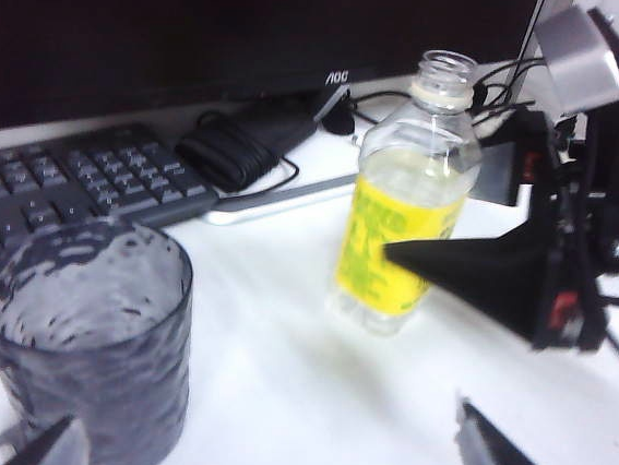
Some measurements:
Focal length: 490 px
**Question:** Kindly provide the distance between point (332,452) and point (318,4). In cm, please.
**Answer:** 30.9

**Question:** Which has the lower depth value, point (286,108) or point (236,438)?
**Answer:** point (236,438)

**Question:** What's the depth of point (564,204) in this frame? In cm, please.
**Answer:** 22.6

**Question:** Tell me how far into the scene point (483,235) sits, measured from the camera. In cm, please.
**Answer:** 43.1

**Question:** Please estimate how far point (483,235) lies from point (564,204). In cm, please.
**Answer:** 20.8

**Question:** Point (174,367) is how far from point (236,438)? In cm, please.
**Answer:** 6.6

